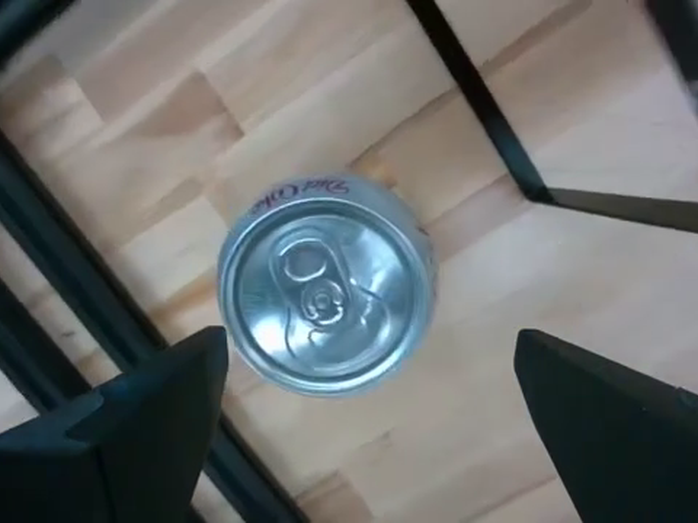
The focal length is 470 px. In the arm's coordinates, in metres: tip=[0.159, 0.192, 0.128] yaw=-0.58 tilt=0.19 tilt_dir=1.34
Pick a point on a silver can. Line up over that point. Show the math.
Silver can: pixel (327, 263)
Where the gripper would land: (372, 329)
Offset right in the image ≈ -0.012 m
Offset up in the image ≈ 0.018 m
Image right, in the arm's axes = (cos(yaw), sin(yaw)) = (cos(-0.58), sin(-0.58)) = (0.836, -0.548)
Image up, in the arm's axes = (-sin(yaw), cos(yaw)) = (0.548, 0.836)
Move = offset right × image right + offset up × image up = -0.012 × (0.836, -0.548) + 0.018 × (0.548, 0.836) = (0.000, 0.022) m
Goal = tip + move = (0.159, 0.192) + (0.000, 0.022) = (0.159, 0.214) m
Distance to move = √(0.000² + 0.022²) = 0.022 m
Lined up already (within 0.02 m)? 0.022 ≥ 0.02, so no
